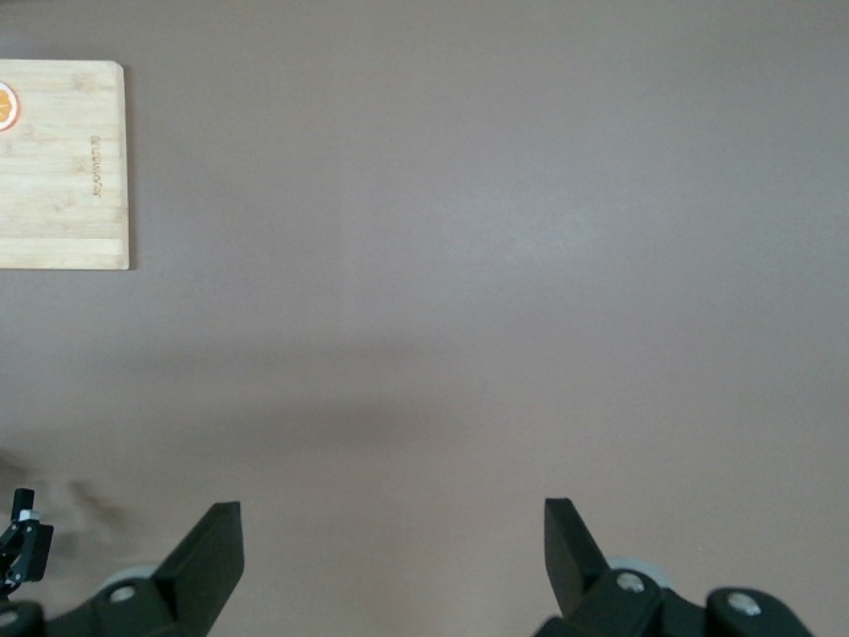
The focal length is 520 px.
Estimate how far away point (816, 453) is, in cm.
61.3
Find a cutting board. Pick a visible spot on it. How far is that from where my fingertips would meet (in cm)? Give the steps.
Where the fingertips would meet: at (394, 507), depth ≈ 16.4 cm
Cutting board: at (63, 120), depth ≈ 58.8 cm
Ahead = object depth - fingertip depth = 58.8 - 16.4 = 42.4 cm
Right of the fingertips ≈ -41.1 cm
Down from the fingertips ≈ -29.2 cm
Straight-line distance = √(ahead² + right² + down²) = √(42.4² + (-41.1)² + (-29.2)²) = 65.9 cm
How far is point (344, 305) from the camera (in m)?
0.61
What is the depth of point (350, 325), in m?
0.61
